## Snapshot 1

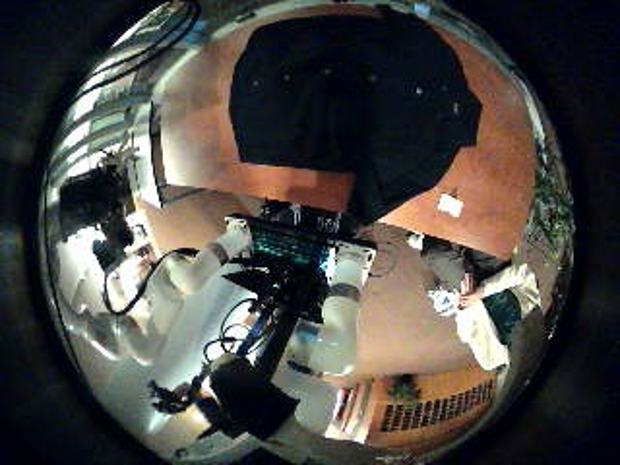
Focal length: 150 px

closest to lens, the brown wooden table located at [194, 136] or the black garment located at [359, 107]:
black garment
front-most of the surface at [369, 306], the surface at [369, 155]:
surface at [369, 155]
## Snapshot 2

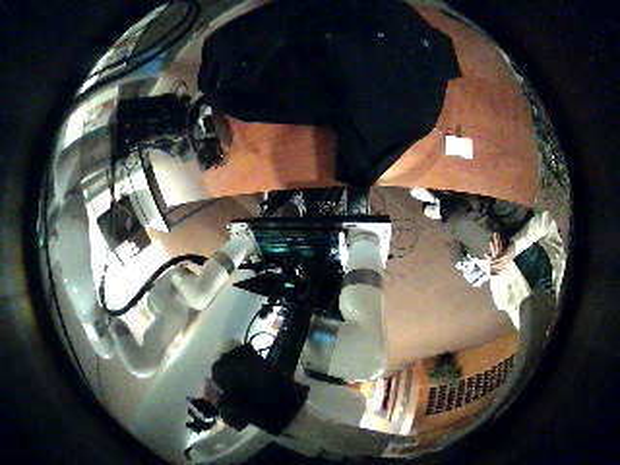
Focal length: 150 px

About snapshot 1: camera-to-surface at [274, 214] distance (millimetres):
578
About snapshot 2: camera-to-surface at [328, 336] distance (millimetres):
189
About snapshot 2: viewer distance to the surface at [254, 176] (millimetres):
351
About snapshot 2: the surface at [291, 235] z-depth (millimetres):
482
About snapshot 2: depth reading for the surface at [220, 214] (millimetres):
1717
